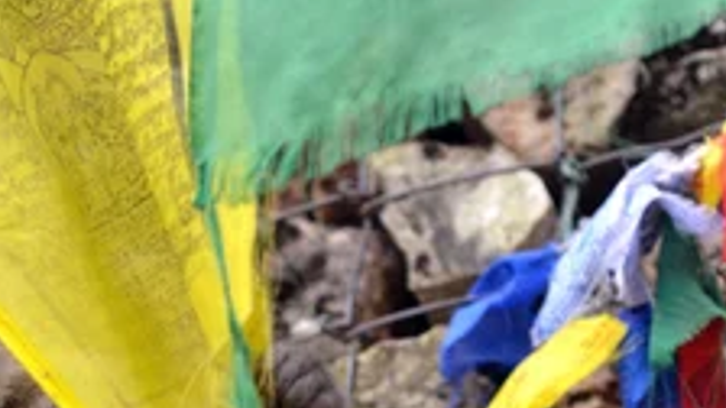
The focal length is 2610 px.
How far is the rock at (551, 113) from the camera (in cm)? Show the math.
Opposite edges: (481, 123), (641, 65)
Physical size ~ 41.7 cm
Apparent size = sqrt((641 - 481)**2 + (123 - 65)**2) = 170 px
Distance from the camera = focal length * physical size / apparent size = 2610 * 41.7 / 170 = 640.2 cm
